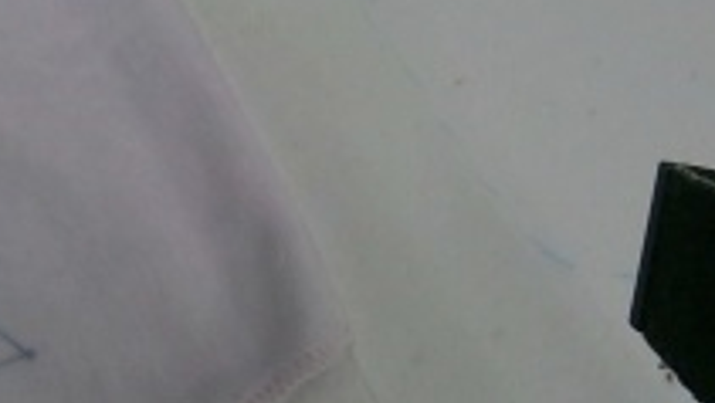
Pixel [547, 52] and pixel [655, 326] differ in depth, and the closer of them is pixel [655, 326].
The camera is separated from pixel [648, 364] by 21 centimeters.
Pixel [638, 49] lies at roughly 25 centimeters from the camera.
